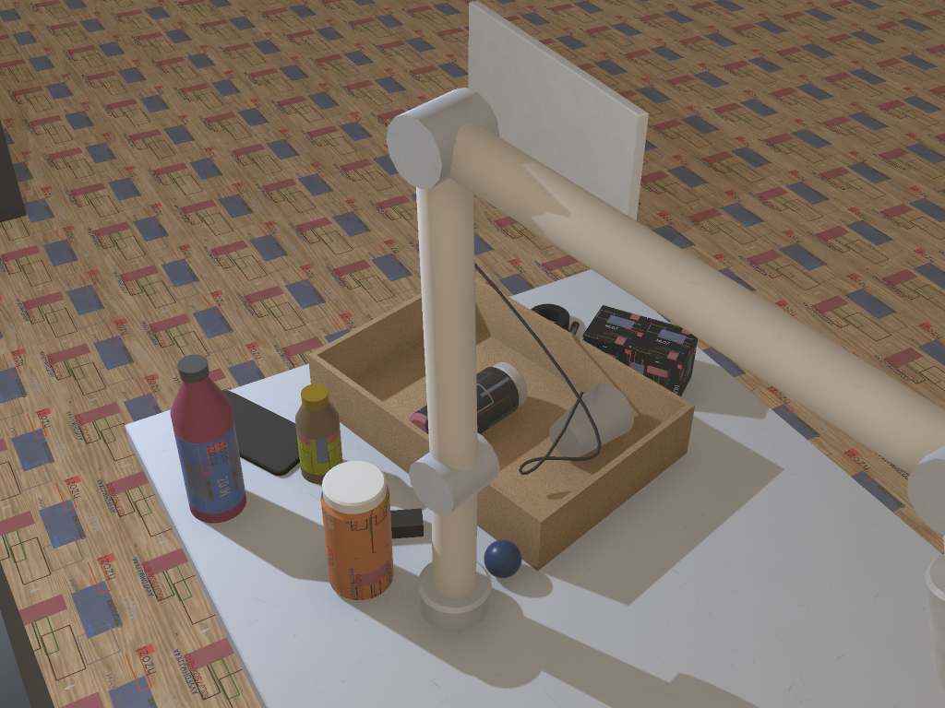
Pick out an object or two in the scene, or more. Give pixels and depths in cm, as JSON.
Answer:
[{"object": "bottle", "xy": [207, 444], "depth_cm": 117.9}]

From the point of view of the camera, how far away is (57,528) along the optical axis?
2.31 metres

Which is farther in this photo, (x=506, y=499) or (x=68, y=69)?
(x=68, y=69)

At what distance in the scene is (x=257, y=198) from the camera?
3.33m

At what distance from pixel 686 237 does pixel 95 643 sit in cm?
190.4

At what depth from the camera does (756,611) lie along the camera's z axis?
1.16 m

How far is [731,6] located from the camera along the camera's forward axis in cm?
452.8

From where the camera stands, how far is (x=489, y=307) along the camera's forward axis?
1.49m

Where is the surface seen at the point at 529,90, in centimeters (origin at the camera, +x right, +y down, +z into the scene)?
(15.9, -73.8, 318.4)

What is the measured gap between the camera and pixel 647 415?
1356mm

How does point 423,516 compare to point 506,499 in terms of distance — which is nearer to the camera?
point 506,499

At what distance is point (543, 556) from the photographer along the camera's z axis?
47.04 inches

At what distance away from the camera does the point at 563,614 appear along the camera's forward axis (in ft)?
3.80

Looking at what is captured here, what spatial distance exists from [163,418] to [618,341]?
563 mm

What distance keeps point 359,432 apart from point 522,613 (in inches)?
12.66

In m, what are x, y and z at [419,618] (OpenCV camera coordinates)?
(-0.054, 0.268, 1.152)

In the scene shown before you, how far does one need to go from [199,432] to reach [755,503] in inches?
24.26

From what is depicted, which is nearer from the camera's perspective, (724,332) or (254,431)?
(724,332)
